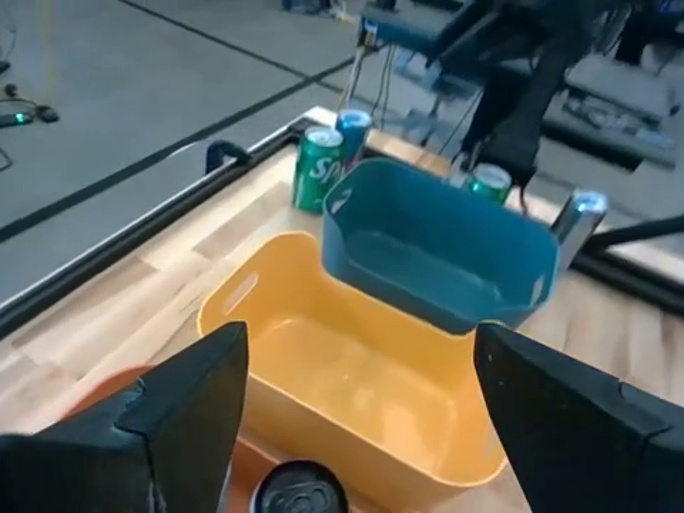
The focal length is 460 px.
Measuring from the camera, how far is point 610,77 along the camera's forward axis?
4.153ft

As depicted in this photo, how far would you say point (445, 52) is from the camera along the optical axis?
43.4 cm

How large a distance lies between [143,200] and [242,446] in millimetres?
1735

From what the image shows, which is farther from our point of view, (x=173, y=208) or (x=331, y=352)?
(x=173, y=208)

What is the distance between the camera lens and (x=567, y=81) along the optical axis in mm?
1170

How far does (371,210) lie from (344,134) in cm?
11.7

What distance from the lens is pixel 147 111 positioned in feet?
8.07

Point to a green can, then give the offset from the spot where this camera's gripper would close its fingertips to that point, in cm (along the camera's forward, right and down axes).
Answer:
(318, 168), offset (54.5, -3.9, -14.4)

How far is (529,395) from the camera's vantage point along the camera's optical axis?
8.5 centimetres

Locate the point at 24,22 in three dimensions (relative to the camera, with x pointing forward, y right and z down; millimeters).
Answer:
(2907, -2071, -1532)

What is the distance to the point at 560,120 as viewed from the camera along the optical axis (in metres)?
1.05

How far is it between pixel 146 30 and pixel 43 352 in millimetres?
3436

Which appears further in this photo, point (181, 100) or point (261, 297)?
point (181, 100)

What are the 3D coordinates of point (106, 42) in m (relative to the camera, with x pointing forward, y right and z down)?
(2.969, -1.558, -1.416)

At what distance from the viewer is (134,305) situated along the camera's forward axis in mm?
518

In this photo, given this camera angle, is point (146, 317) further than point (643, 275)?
No

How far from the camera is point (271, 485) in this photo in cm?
26.1

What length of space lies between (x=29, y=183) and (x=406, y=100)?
2189 mm
